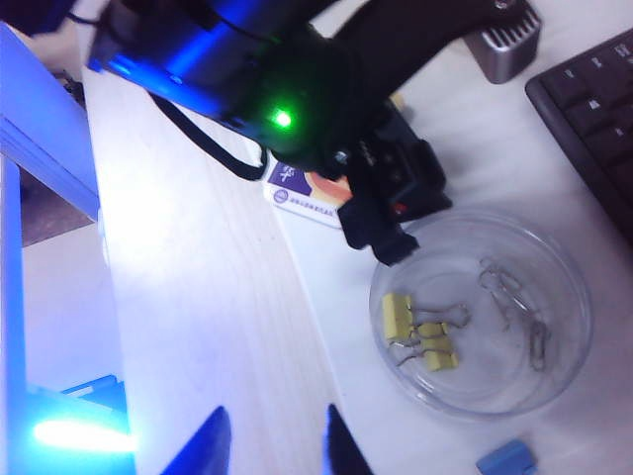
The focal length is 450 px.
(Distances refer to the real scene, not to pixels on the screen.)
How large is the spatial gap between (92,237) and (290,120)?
3.887 feet

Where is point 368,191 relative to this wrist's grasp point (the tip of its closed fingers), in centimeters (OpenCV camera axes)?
(3.0, -5.7, 10.8)

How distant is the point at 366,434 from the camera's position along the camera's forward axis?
251 millimetres

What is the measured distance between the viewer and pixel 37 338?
1.12 m

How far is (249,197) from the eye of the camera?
1.275 ft

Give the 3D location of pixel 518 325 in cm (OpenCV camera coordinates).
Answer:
(11.3, 5.1, 26.0)

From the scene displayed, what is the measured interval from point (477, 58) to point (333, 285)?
155 mm

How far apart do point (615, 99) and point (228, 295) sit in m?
0.30

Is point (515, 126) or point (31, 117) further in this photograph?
point (31, 117)

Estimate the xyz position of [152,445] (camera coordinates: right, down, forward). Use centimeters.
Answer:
(-12.0, 14.9, 32.2)

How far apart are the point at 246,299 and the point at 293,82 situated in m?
0.21

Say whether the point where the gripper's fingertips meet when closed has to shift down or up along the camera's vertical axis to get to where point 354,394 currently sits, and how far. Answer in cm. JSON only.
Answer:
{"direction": "down", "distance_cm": 5.4}

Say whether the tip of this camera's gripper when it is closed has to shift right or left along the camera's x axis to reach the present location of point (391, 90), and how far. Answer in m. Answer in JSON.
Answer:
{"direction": "right", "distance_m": 0.039}

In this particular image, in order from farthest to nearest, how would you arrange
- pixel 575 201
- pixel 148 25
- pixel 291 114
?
pixel 575 201 → pixel 291 114 → pixel 148 25

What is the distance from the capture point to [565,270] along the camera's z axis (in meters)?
0.27

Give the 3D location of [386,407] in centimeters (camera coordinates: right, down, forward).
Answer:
(3.6, 9.7, 25.5)

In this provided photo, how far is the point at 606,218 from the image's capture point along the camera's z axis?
0.28 metres

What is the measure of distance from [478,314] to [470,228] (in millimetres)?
56

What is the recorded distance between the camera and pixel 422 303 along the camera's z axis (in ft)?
0.90

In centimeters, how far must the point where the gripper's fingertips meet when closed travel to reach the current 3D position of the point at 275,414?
23.9

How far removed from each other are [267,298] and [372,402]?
0.13m

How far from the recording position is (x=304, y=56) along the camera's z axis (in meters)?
0.18

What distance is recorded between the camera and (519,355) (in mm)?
254

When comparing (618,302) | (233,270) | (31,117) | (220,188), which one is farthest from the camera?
(31,117)

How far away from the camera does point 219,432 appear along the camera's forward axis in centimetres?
8.4

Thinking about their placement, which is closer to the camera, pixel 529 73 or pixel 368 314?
pixel 368 314

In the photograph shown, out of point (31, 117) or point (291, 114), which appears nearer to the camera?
point (291, 114)
